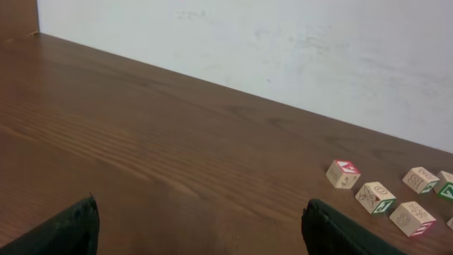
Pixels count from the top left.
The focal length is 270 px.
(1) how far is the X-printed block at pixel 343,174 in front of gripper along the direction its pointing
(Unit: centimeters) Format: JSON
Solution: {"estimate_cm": 23.8}
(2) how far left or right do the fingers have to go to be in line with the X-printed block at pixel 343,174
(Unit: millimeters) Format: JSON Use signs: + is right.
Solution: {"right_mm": 204}
